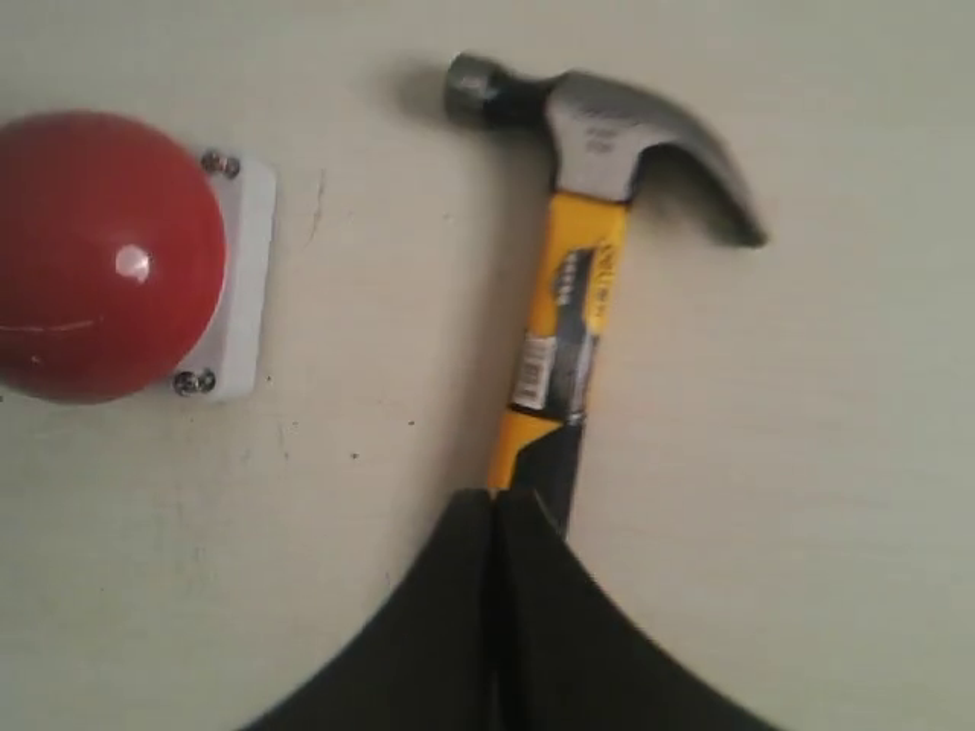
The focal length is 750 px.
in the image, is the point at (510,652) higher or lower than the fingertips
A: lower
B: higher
A
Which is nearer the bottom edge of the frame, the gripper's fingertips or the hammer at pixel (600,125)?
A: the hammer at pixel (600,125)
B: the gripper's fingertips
B
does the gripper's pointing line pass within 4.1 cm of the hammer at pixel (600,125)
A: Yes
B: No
B
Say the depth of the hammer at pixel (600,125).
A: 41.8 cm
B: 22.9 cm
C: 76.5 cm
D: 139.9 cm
B
